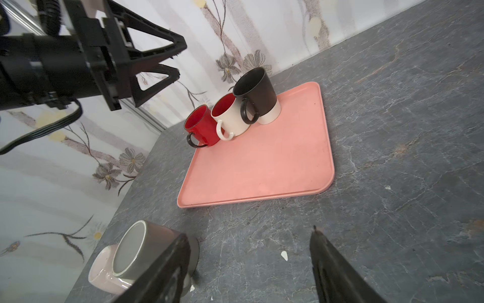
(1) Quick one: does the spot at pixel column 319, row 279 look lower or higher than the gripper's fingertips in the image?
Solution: In the image, the spot at pixel column 319, row 279 appears lower than the gripper's fingertips.
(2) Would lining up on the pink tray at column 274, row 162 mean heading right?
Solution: yes
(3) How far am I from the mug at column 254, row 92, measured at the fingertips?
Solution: Around 30.5 centimetres, I'd say.
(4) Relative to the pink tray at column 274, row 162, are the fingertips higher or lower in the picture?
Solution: In the picture, the fingertips appear lower than the pink tray at column 274, row 162.
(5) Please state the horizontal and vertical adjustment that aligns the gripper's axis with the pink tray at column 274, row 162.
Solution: Go 5.7 centimetres to the right and 9.7 centimetres down.
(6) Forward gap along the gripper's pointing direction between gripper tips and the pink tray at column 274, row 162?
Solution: About 23.3 centimetres.
